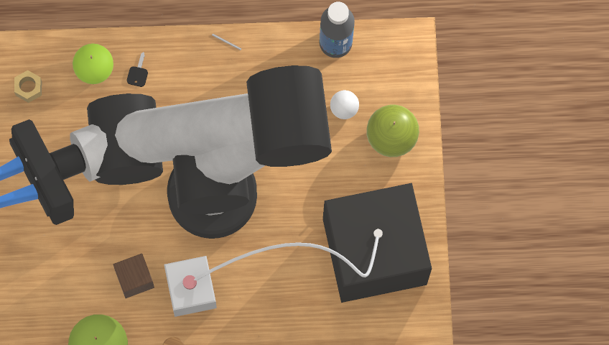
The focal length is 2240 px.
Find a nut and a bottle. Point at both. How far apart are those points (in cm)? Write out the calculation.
Nut: pixel (26, 77), depth: about 331.4 cm
Bottle: pixel (337, 30), depth: about 323.9 cm
Gap across the image: about 46.3 cm
Depth gap = 331.4 - 323.9 = 7.5 cm
Straight-line distance = sqrt(gap across the image^2 + depth gap^2) = sqrt(46.3^2 + 7.5^2) = 46.9 cm
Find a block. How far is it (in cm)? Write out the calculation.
Position in the image: (133, 275)
Edges: (127, 259), (140, 292)
Size in pixels = sqrt((140 - 127)^2 + (292 - 259)^2) = 35 px
Physical size: about 5.2 cm
Depth = focal length * physical size / size in pixels = 2240 * 5.2 / 35 = 332.8 cm
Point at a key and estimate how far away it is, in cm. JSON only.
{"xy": [138, 74], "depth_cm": 332.9}
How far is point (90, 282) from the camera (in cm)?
324.9
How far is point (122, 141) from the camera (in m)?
3.182
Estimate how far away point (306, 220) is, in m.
3.277
